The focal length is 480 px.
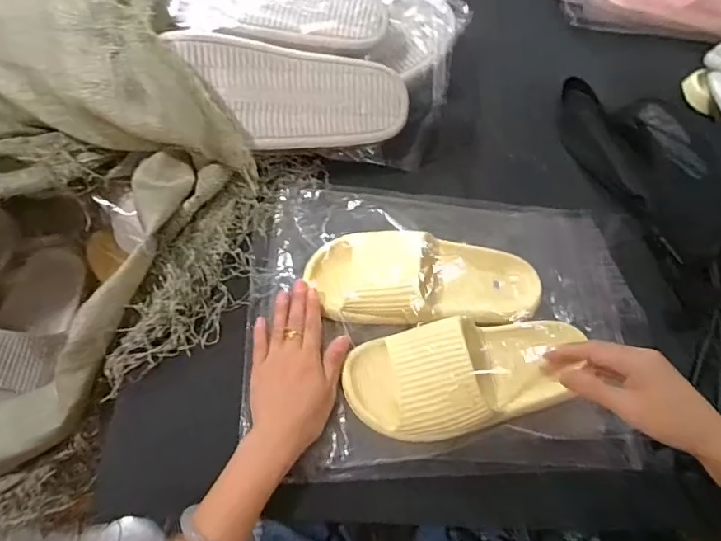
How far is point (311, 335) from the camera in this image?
1.529 feet

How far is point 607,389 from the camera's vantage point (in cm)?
39.7

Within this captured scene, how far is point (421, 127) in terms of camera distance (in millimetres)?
561

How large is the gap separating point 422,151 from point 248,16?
0.243 metres

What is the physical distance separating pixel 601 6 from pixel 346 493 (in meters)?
0.847

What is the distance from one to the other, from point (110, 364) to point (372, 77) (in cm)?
40.8

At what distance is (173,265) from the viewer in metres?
0.476

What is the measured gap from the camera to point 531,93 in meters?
0.677

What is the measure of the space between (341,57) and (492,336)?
0.344 m

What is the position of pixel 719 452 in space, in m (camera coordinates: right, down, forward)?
(0.271, 0.137, 0.359)

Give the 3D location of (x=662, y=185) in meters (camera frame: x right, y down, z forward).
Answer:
(0.362, -0.102, 0.571)

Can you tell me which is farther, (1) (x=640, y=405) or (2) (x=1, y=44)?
(2) (x=1, y=44)

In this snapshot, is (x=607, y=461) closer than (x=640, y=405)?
No

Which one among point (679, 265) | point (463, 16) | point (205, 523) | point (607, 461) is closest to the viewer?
point (205, 523)

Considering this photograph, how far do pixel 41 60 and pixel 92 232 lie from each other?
36.6cm

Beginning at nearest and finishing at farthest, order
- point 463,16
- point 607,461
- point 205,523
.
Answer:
1. point 205,523
2. point 607,461
3. point 463,16

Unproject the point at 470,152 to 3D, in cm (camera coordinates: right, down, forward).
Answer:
(13.7, -14.6, 59.2)

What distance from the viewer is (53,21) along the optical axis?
482mm

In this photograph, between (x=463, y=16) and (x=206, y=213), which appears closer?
(x=206, y=213)

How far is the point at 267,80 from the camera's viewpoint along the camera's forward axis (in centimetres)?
51.9

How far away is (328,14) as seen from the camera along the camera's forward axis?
542mm

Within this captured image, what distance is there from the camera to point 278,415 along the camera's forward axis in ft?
1.369

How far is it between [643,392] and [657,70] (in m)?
0.582
